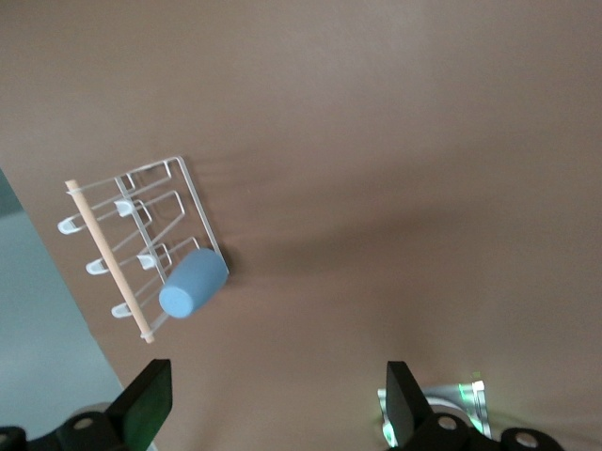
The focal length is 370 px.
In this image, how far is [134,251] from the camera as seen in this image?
0.689m

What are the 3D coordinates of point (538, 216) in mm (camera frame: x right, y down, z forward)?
(344, -19, 530)

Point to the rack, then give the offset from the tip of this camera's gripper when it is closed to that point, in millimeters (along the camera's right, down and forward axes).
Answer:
(174, 193), offset (-213, -125, 462)

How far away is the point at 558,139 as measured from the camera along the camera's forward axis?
0.491 meters

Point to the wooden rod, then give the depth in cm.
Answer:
(106, 256), 49.4 cm

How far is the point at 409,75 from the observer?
49.8 cm

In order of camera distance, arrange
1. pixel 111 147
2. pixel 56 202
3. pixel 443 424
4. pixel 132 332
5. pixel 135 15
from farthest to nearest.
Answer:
pixel 132 332 → pixel 56 202 → pixel 111 147 → pixel 135 15 → pixel 443 424

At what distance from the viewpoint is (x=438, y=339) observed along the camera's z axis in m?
0.635

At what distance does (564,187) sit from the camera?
1.676 ft

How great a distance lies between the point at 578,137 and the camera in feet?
1.595

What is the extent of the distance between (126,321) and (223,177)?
39.8cm

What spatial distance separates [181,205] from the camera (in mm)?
632

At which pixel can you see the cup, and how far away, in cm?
(192, 285), 53.4 cm

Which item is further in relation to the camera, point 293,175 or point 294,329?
point 294,329

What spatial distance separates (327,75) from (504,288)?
430 millimetres

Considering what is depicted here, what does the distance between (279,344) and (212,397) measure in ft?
0.751

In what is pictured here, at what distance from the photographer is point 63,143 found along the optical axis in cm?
63.3

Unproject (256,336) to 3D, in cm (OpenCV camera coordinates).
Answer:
(-9.3, 20.9, 70.8)

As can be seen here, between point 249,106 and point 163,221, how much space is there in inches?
10.32

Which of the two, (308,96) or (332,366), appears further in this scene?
(332,366)
